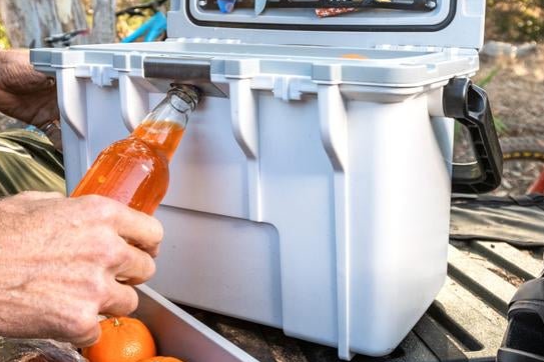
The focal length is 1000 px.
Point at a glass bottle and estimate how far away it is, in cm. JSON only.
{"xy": [142, 155], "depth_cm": 96.5}
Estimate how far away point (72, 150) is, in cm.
108.9
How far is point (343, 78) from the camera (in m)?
0.903
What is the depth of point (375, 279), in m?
0.947
